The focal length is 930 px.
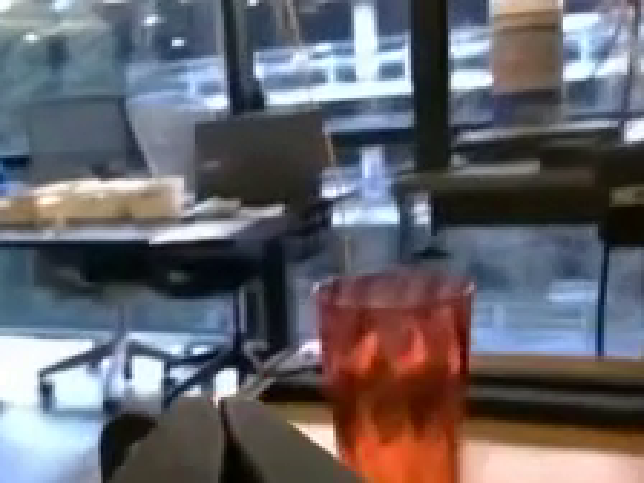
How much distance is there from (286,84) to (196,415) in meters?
3.678

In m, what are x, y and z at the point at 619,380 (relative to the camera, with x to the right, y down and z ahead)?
(0.225, 0.109, 0.777)

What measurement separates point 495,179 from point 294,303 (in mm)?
1394

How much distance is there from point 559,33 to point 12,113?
3.114 metres

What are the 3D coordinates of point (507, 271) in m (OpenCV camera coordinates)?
(0.635, 0.111, 3.510)

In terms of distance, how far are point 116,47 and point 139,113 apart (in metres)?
0.888

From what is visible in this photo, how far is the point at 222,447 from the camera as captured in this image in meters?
0.088

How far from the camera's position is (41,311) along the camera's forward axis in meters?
3.872

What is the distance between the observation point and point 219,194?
2.462m

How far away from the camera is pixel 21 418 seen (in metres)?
3.068

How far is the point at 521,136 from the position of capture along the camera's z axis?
1.183m

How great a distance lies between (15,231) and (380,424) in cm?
200.6

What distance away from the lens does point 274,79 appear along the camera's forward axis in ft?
12.229

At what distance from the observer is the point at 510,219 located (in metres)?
1.107

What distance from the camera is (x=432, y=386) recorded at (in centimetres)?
53.2

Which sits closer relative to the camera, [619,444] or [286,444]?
[286,444]

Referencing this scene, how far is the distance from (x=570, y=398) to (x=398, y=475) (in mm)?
255

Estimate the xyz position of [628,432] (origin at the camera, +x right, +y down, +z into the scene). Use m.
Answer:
(0.215, 0.139, 0.720)

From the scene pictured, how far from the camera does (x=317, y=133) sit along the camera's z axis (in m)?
2.468
